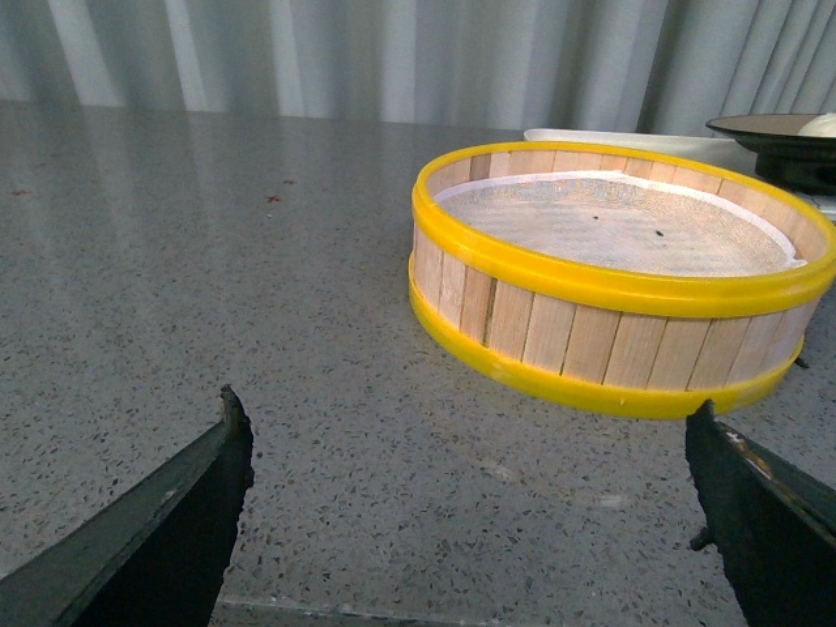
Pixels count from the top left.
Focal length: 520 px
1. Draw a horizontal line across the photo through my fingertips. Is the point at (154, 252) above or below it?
above
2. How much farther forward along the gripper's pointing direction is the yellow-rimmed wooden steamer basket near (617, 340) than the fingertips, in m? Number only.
0.100
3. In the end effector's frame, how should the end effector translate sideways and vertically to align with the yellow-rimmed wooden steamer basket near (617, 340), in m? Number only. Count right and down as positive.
[0.072, 0.042]
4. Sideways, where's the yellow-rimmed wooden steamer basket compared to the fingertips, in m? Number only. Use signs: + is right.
0.072
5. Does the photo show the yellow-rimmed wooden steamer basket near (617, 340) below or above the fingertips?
above
